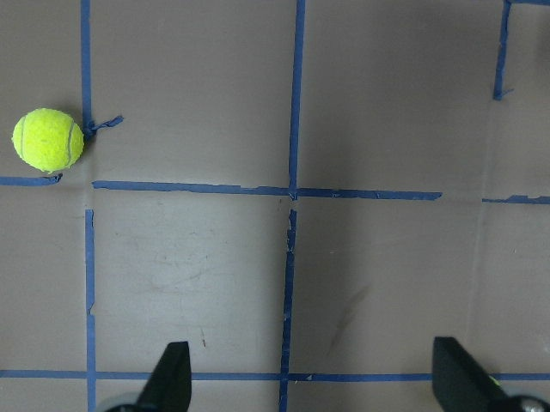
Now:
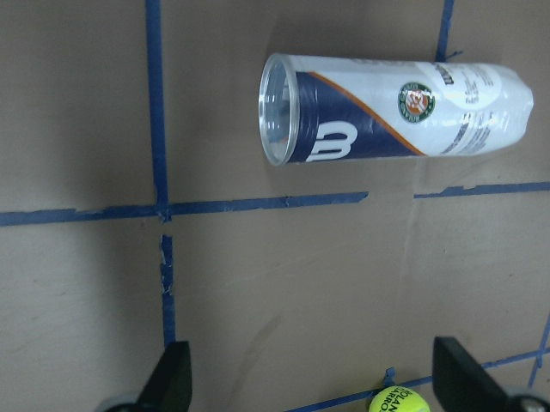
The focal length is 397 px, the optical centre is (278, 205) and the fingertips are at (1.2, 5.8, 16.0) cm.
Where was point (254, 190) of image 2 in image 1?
[355, 184]
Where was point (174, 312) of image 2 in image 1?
[293, 267]
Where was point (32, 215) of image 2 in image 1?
[216, 187]
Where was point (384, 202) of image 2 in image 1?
[456, 203]
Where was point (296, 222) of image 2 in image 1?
[385, 211]
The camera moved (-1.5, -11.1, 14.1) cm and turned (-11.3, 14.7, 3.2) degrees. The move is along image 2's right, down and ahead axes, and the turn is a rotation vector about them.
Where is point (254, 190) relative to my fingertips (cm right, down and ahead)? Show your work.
Same point in image 1: (355, 184)
Lens distortion: small
Corrected for the turn = (355, 184) rotated by (11.3, -14.7, -3.2) degrees = (249, 103)
Shift in y = 103 - 190 = -87 px
Pixels from centre = 103 - 205 = -102 px
Depth = (focal length * move down - pixels from centre * move ahead) / shift = (397 * (-11.1) - (-102) * 14.1) / (-87) = (-4406.7 - (-1438.2)) / (-87) = -2968.5 / (-87) = 34.1 cm
Right of the camera = (x - centre x) * depth / focal length = (254 - 278) * 34.1 / 397 = -2.1 cm
Down from the camera = (y - centre y) * depth / focal length = (190 - 205) * 34.1 / 397 = -1.3 cm
From the fingertips = (right, down, depth) - fingertips = (-2.1, -1.3, 34.1) - (1.2, 5.8, 16.0) = (-3.3, -7.1, 18.1) cm
Would the fingertips close on that exact spot? no
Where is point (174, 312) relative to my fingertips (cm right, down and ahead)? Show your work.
Same point in image 1: (293, 267)
Lens distortion: small
Corrected for the turn = (293, 267) rotated by (11.3, -14.7, -3.2) degrees = (191, 190)
Shift in y = 190 - 312 = -122 px
Pixels from centre = 190 - 205 = -15 px
Depth = (focal length * move down - pixels from centre * move ahead) / shift = (397 * (-11.1) - (-15) * 14.1) / (-122) = (-4406.7 - (-211.5)) / (-122) = -4195.2 / (-122) = 34.4 cm
Right of the camera = (x - centre x) * depth / focal length = (174 - 278) * 34.4 / 397 = -9.0 cm
Down from the camera = (y - centre y) * depth / focal length = (312 - 205) * 34.4 / 397 = 9.3 cm
From the fingertips = (right, down, depth) - fingertips = (-9.0, 9.3, 34.4) - (1.2, 5.8, 16.0) = (-10.2, 3.5, 18.4) cm
Would the fingertips close on that exact spot? no
